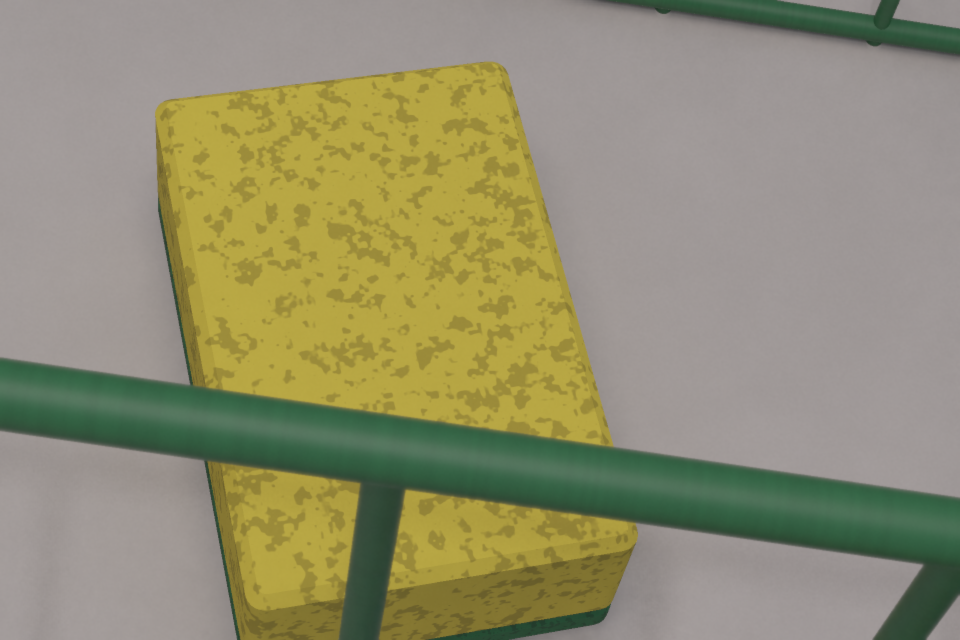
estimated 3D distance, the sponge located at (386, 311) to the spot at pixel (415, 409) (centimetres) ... 2
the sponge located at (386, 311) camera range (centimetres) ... 38
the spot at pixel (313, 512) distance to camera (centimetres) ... 36
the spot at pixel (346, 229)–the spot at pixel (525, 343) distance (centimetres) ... 4
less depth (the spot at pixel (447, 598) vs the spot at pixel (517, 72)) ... spot at pixel (447, 598)
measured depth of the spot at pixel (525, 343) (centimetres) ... 38
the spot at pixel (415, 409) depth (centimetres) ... 37
